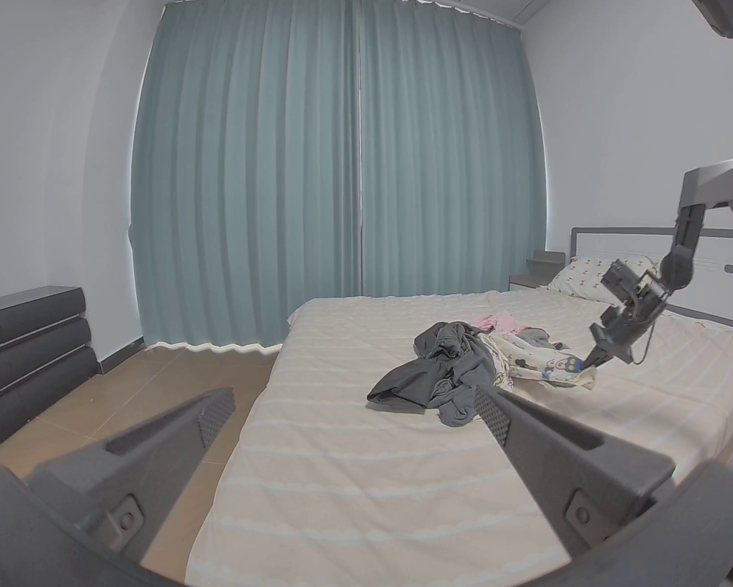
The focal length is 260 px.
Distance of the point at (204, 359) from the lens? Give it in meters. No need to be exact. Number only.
1.6
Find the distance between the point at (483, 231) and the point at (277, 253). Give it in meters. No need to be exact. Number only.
1.5
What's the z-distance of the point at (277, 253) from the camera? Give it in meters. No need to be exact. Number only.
1.6
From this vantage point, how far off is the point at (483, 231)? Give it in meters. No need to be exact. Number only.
1.9
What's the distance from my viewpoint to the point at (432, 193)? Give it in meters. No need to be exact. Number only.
1.7
